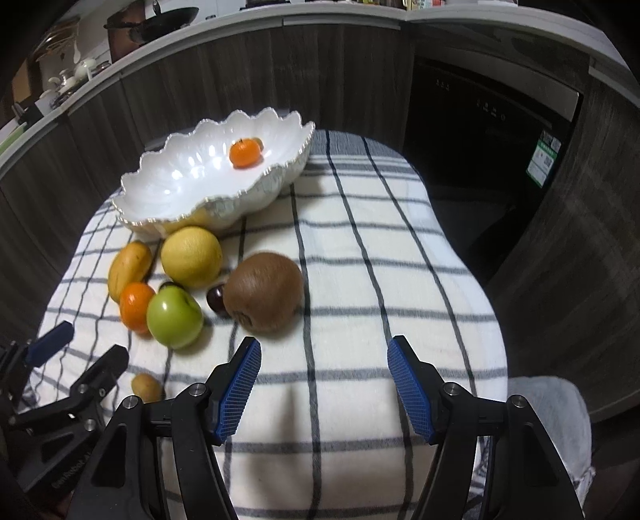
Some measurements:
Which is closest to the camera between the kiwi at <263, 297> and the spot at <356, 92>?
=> The kiwi at <263, 297>.
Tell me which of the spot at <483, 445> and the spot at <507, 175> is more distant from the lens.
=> The spot at <507, 175>.
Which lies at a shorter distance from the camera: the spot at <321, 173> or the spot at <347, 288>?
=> The spot at <347, 288>.
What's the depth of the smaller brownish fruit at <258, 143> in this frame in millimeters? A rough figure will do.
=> 339 millimetres.
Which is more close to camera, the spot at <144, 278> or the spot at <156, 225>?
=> The spot at <156, 225>.
